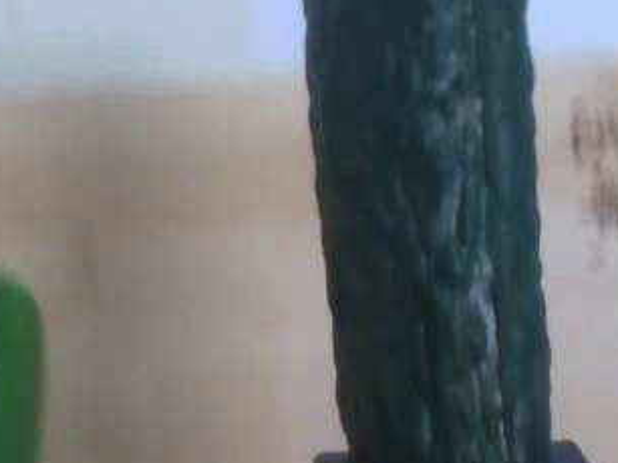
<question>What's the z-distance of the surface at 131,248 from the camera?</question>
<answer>358 millimeters.</answer>
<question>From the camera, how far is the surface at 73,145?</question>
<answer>367 millimeters.</answer>
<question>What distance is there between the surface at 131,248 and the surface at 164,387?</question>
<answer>44 millimeters.</answer>
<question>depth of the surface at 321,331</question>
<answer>356 millimeters.</answer>
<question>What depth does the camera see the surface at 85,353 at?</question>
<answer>342 millimeters.</answer>
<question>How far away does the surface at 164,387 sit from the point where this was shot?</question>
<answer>342 millimeters.</answer>
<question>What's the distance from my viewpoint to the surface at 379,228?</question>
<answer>149 millimeters.</answer>
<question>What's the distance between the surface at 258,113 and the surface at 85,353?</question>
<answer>94 millimeters.</answer>
